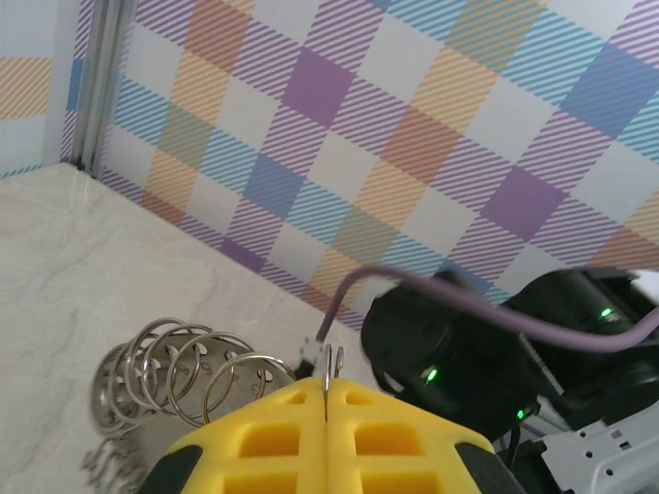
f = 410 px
> what depth is pixel [591, 120] at
53 cm
> I want to know how far pixel [593, 249] is from the camera.
60 cm
> When you look at this photo, can you tell me which of the two, pixel [181, 207] or pixel [379, 452], is positioned farther away from the camera that took it?
pixel [181, 207]
> Camera-to-pixel [239, 243] range?
75 cm
> Give me the depth of pixel [415, 424].
7 cm
